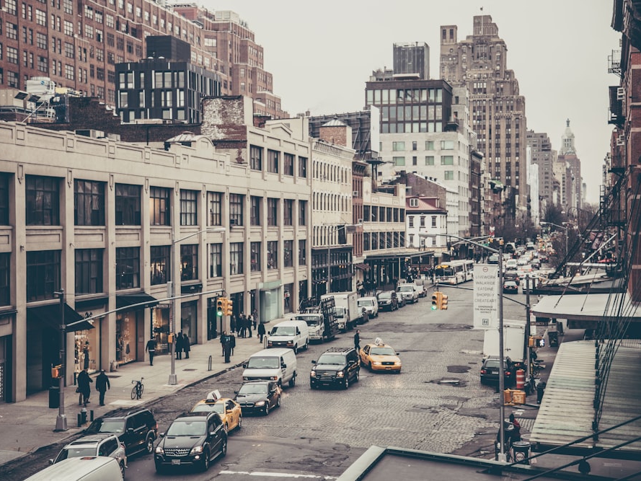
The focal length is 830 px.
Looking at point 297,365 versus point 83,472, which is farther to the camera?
point 297,365

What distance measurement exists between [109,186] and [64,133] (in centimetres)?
528

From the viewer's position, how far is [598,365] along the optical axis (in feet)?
90.5

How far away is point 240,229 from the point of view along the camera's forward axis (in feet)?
219

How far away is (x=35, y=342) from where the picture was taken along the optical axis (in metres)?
41.3

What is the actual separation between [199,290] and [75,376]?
1640 centimetres

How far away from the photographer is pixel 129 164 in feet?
166

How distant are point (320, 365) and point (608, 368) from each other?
2165cm

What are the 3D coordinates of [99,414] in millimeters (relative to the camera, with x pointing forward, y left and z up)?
(35825, 9551, -7523)

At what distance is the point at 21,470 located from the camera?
2744cm

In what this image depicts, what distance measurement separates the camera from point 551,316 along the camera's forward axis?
39.3 m

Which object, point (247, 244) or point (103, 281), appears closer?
point (103, 281)

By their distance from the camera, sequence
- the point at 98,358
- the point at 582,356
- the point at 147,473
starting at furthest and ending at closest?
the point at 98,358, the point at 582,356, the point at 147,473

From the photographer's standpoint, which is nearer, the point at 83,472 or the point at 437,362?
the point at 83,472

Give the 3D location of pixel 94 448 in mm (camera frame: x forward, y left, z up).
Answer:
(25374, 6941, -6367)

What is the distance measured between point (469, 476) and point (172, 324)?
31.2 meters

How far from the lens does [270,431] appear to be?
32.6 meters

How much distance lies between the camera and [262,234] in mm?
70997

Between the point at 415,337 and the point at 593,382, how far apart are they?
104 ft

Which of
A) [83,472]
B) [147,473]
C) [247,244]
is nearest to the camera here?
[83,472]

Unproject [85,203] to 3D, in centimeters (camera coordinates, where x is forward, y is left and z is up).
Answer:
(4611, 1310, 209)

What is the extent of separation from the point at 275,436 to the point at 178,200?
27.8 m

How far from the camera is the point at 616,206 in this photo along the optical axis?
68920mm
